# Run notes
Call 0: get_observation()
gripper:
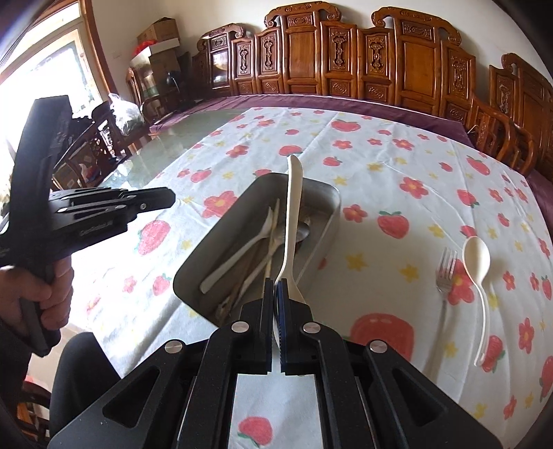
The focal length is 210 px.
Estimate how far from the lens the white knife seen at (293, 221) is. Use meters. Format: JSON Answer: {"result_m": 0.160}
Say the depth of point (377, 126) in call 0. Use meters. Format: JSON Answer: {"result_m": 0.474}
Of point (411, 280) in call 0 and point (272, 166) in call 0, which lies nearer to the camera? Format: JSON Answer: {"result": "point (411, 280) in call 0"}
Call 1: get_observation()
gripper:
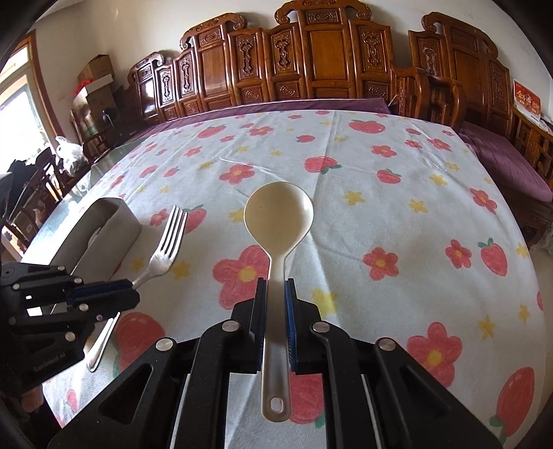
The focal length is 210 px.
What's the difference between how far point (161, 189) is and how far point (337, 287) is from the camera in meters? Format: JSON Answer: {"result_m": 0.170}
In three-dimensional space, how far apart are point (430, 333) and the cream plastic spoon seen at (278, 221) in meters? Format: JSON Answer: {"result_m": 0.156}
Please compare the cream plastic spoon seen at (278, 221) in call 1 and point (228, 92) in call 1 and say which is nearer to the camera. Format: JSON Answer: {"result": "cream plastic spoon seen at (278, 221) in call 1"}
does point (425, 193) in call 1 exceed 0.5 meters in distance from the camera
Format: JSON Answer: {"result": false}
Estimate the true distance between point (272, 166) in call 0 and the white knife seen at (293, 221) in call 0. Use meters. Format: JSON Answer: {"result_m": 0.277}
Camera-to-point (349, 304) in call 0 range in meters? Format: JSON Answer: {"result_m": 0.216}
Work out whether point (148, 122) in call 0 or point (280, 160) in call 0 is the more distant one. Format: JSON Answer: {"result": "point (148, 122) in call 0"}
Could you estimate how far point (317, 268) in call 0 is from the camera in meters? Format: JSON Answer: {"result_m": 0.245}
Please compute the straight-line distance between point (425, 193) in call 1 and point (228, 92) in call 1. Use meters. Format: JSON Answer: {"result_m": 1.297}
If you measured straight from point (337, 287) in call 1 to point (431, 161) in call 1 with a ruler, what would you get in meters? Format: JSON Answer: {"result_m": 0.282}
